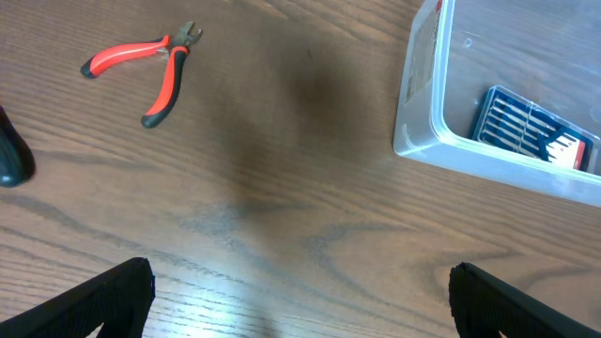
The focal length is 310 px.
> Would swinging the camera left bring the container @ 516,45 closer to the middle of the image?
no
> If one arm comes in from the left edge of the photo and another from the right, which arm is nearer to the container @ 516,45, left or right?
right
